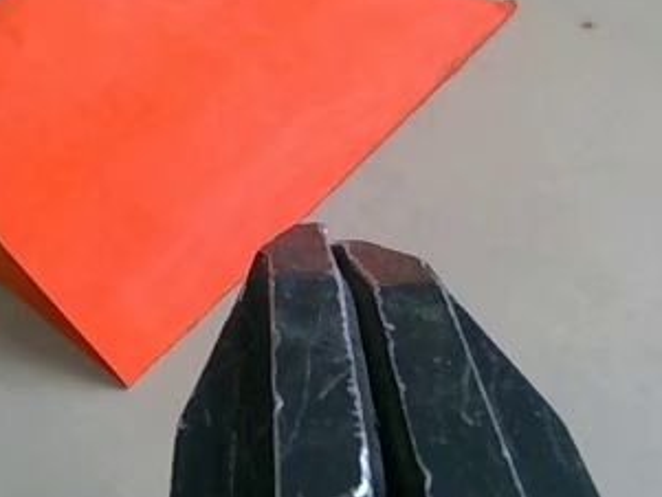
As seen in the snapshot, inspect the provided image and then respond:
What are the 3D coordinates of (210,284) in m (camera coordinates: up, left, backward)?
(-0.007, 0.023, -0.167)

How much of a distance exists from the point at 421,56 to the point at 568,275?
71 mm

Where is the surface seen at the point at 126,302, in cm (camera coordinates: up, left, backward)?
(-1.0, 3.8, -16.1)

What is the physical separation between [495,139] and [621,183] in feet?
0.09

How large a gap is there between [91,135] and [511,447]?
4.97 inches

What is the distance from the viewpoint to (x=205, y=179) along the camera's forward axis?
0.575ft

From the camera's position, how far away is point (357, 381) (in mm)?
70

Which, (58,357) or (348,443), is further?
(58,357)

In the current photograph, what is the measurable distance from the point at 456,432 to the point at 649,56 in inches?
6.66

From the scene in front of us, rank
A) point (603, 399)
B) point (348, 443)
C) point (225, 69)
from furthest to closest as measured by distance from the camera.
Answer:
point (225, 69)
point (603, 399)
point (348, 443)

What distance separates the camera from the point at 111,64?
0.18 meters

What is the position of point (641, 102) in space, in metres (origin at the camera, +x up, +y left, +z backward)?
(0.033, -0.070, -0.197)

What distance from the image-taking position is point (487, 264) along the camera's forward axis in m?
0.17

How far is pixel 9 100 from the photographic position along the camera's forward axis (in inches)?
6.52

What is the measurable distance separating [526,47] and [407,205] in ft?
0.21

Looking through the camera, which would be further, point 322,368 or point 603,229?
point 603,229

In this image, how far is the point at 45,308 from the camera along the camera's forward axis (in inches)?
6.55

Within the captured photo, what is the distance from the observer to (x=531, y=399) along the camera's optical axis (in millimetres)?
72

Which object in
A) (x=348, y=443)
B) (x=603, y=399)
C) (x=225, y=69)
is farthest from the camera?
(x=225, y=69)

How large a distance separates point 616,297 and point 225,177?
0.08m

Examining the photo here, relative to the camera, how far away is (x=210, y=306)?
0.17 m

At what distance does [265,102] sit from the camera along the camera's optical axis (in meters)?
0.19

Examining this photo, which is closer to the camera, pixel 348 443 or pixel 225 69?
pixel 348 443
